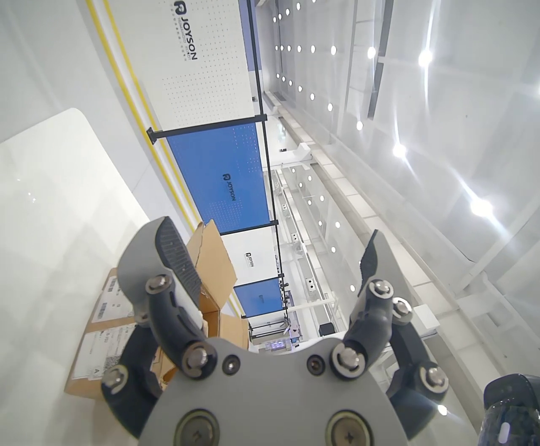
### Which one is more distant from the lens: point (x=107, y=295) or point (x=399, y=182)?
point (x=399, y=182)

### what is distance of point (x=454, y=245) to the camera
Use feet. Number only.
23

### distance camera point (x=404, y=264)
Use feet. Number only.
24

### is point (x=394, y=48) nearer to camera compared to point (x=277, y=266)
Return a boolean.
False

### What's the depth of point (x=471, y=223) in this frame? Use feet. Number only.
20

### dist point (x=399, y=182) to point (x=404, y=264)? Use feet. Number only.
11

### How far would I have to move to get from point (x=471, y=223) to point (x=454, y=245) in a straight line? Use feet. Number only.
3

